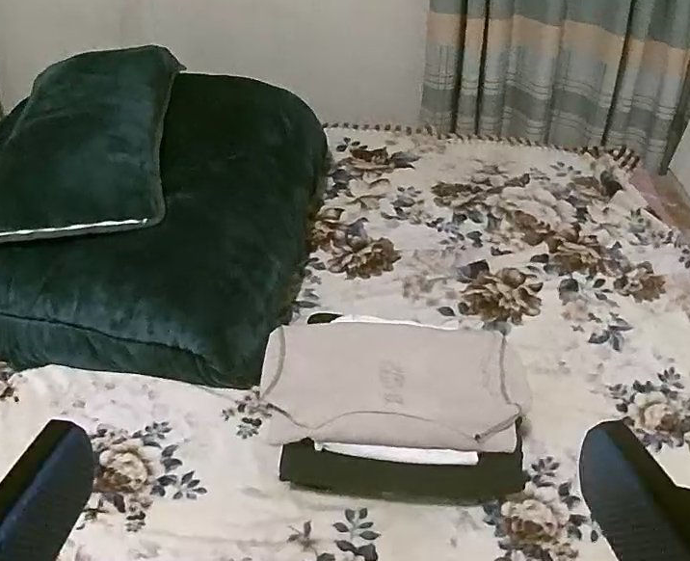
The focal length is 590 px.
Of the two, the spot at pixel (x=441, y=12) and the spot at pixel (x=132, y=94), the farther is the spot at pixel (x=441, y=12).
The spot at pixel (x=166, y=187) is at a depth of 3.7 ft.
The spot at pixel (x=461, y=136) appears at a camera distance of 5.8 ft.
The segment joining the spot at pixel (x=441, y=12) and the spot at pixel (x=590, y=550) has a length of 4.7 ft.
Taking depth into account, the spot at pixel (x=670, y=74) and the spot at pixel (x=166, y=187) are 4.8 ft apart.
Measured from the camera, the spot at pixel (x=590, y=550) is 2.5 ft away.
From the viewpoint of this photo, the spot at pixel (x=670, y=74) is 5.0 ft away.
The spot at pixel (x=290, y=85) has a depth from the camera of 6.1 ft.
